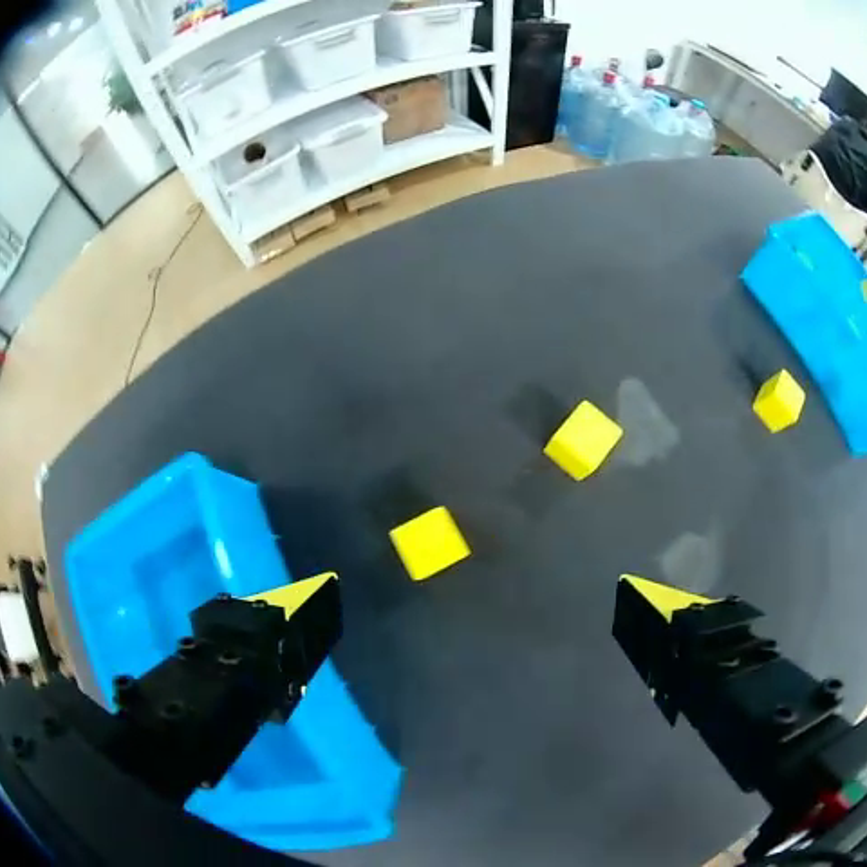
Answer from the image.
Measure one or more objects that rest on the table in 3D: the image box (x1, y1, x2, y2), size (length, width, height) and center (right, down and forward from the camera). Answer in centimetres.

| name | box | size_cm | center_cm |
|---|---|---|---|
| yellow cube | [544, 401, 623, 480] | [3.5, 3.1, 3.1] | [8.7, 0.6, 21.3] |

